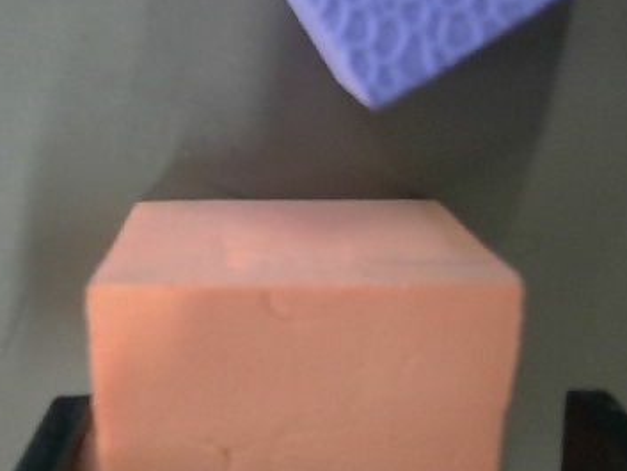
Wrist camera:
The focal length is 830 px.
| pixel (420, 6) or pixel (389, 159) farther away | pixel (389, 159) |
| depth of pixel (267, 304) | 11.6 cm |
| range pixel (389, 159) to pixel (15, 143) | 7.6 cm |
